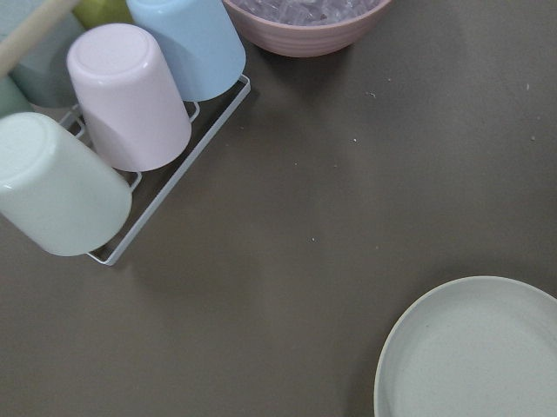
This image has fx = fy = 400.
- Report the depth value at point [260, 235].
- 15.0 in or so.
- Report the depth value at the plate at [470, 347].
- 13.9 in or so.
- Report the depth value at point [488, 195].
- 15.5 in or so.
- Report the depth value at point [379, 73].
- 16.8 in or so.
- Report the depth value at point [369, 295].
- 14.4 in or so.
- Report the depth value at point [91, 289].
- 14.4 in or so.
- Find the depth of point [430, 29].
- 17.4 in or so.
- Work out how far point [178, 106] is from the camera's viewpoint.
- Estimated at 11.7 in.
